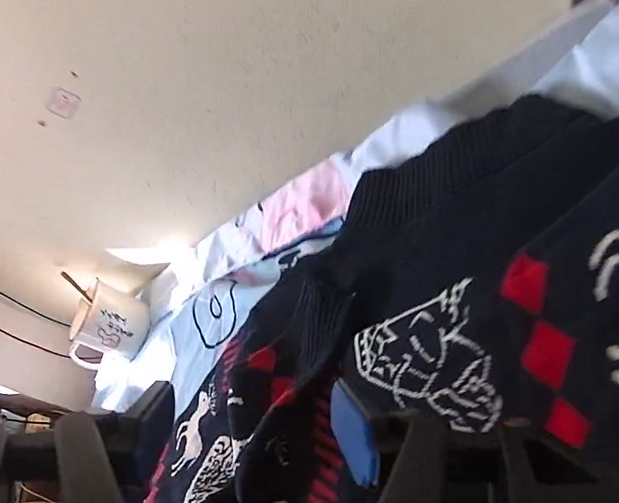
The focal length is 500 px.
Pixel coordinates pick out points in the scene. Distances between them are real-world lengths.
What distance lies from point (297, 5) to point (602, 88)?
0.584 ft

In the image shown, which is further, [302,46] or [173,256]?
[173,256]

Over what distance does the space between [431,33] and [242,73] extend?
0.128m

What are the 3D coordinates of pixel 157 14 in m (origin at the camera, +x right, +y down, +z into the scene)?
(-0.092, -0.151, 0.279)

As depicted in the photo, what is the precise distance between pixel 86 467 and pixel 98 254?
1.623ft

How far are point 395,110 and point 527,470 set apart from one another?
30.6 centimetres

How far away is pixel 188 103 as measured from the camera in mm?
342

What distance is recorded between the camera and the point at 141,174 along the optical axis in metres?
0.399

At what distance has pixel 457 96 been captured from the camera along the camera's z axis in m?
0.328

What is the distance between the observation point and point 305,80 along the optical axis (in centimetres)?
32.5

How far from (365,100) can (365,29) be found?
6.0cm

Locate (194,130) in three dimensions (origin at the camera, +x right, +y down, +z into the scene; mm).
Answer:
(-85, -91, 361)

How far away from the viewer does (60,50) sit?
0.975 feet

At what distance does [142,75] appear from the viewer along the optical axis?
32.2 cm

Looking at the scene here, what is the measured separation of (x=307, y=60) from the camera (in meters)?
0.312

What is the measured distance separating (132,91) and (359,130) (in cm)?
16.7

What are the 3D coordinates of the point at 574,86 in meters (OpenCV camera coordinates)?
(0.139, -0.085, 0.224)

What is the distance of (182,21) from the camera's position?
28.6cm

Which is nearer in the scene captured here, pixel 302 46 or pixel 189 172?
pixel 302 46

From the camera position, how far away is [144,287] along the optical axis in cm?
55.3

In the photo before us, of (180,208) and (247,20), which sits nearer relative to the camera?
(247,20)

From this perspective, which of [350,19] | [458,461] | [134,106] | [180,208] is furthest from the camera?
[180,208]

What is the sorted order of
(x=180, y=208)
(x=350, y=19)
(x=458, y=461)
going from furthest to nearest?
(x=180, y=208) → (x=350, y=19) → (x=458, y=461)
